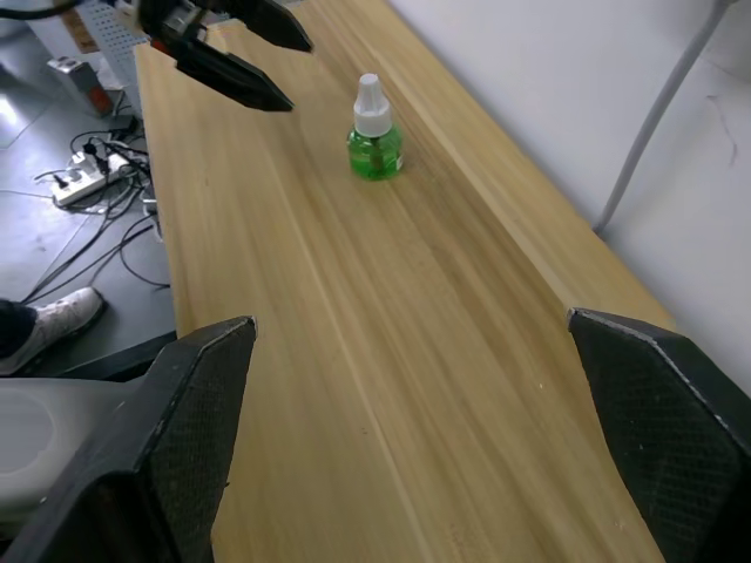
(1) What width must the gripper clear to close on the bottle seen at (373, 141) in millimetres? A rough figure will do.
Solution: 33 mm
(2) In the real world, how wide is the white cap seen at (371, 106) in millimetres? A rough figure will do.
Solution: 26 mm
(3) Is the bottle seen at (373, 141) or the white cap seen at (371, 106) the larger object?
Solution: the bottle
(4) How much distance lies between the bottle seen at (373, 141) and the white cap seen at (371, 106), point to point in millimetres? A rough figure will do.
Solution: 26 mm
